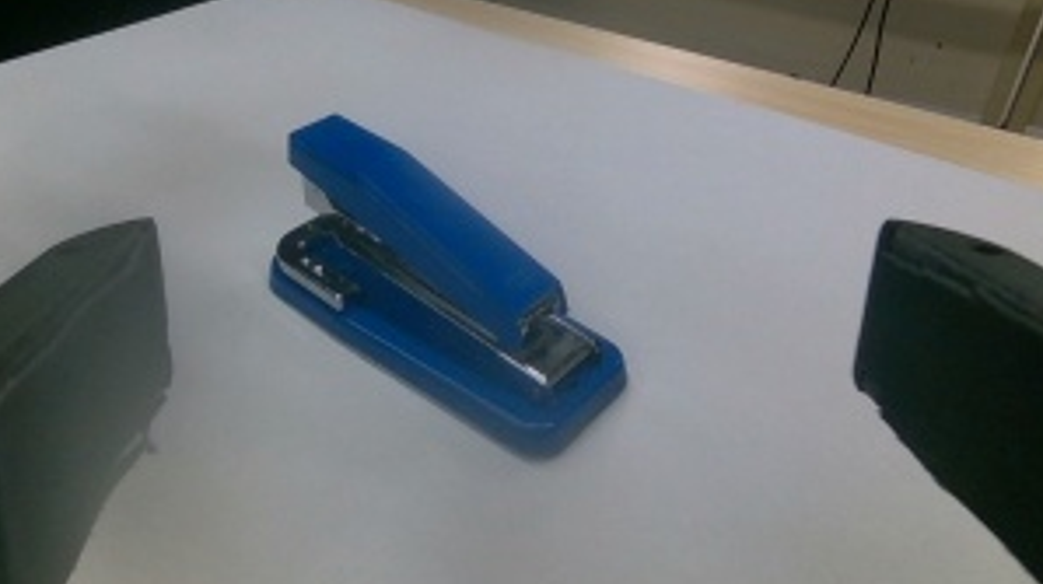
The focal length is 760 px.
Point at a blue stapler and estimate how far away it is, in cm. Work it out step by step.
Pixel: (397, 267)
Opposite edges: (384, 365), (486, 219)
Span in the image = sqrt((486 - 384)**2 + (365 - 219)**2) = 178 px
Real span ~ 5.8 cm
Depth = focal length * real span / span in the image = 760 * 5.8 / 178 = 24.8 cm
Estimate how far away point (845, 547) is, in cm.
19.2
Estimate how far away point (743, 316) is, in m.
0.267
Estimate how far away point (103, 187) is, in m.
0.361
